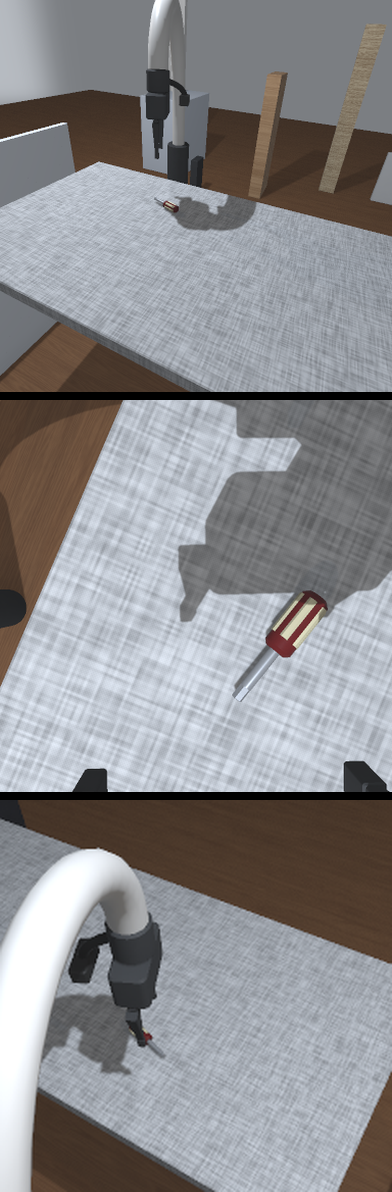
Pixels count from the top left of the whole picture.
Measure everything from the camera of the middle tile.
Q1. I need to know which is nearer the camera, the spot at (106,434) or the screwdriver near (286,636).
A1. The screwdriver near (286,636).

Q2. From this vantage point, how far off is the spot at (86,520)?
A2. Approx. 25.8 cm.

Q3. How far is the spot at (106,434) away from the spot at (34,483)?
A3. Approx. 21.3 cm.

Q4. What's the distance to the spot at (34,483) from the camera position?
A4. Approx. 94.5 cm.

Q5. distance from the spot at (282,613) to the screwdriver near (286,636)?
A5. Approx. 2.6 cm.

